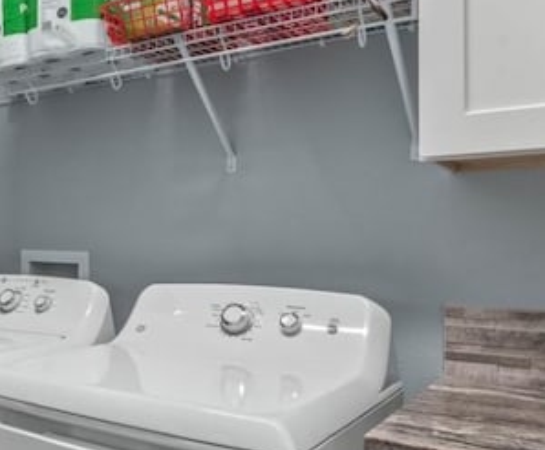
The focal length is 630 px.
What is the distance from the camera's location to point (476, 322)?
4.92ft

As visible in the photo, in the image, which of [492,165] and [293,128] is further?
[293,128]

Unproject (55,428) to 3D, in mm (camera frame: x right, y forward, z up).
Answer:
(-448, 1266, -423)

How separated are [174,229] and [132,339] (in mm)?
427

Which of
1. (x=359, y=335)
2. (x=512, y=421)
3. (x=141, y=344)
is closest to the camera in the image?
(x=512, y=421)

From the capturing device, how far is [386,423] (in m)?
1.07

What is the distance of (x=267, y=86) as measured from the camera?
186 cm

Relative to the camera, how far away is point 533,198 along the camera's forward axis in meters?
1.47

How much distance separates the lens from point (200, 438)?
1.05 metres

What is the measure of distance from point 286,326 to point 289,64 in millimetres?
763

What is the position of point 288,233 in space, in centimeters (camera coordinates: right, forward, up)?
(4, 180, -3)

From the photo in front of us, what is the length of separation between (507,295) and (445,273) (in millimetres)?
158

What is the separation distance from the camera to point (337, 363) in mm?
1404

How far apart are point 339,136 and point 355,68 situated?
178mm

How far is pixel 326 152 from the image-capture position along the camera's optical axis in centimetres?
176

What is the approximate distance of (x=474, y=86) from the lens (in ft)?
4.12

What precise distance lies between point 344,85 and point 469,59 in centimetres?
52

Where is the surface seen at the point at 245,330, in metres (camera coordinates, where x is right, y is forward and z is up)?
(-0.07, 1.55, -0.26)

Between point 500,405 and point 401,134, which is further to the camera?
point 401,134

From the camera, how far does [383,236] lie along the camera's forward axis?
1.66 meters

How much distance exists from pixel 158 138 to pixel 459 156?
3.57ft

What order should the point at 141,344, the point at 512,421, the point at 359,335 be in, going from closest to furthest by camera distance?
the point at 512,421
the point at 359,335
the point at 141,344

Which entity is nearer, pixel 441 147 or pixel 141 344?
pixel 441 147
